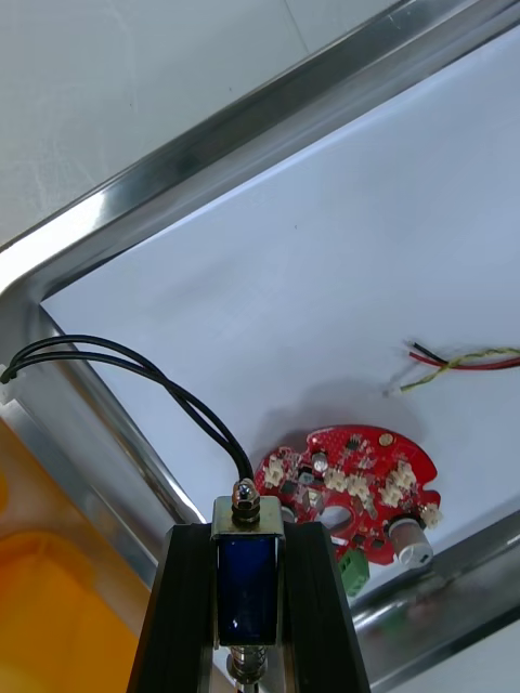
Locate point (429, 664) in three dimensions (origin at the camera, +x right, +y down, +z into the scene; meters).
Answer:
(0.086, 0.157, 0.201)

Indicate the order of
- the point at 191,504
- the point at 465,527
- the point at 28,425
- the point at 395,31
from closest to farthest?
1. the point at 395,31
2. the point at 28,425
3. the point at 191,504
4. the point at 465,527

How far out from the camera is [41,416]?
15.4 cm

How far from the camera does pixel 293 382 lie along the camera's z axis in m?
0.19

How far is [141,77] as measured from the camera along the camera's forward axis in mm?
154

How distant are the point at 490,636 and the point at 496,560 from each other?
0.03m

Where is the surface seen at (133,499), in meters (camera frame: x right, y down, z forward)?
(-0.048, 0.068, 0.176)

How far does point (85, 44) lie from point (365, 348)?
0.16 meters

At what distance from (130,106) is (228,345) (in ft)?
0.32

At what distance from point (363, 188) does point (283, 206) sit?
3.3 cm

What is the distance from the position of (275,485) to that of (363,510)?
0.04 meters

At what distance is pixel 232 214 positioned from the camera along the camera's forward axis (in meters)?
0.17

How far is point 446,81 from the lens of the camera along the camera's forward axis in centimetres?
16.4

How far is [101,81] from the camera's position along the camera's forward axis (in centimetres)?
15.3

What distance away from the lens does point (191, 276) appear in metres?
0.17

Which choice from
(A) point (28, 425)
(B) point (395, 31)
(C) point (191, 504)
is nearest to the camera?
(B) point (395, 31)

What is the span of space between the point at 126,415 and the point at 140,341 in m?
0.03

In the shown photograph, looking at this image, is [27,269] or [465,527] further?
[465,527]

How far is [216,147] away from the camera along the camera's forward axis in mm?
133

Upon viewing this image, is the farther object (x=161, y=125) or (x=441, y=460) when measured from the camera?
(x=441, y=460)

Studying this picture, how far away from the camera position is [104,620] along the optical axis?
199mm

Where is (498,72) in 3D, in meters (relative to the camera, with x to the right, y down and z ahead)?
(0.098, -0.104, 0.165)

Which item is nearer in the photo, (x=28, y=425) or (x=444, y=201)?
(x=28, y=425)
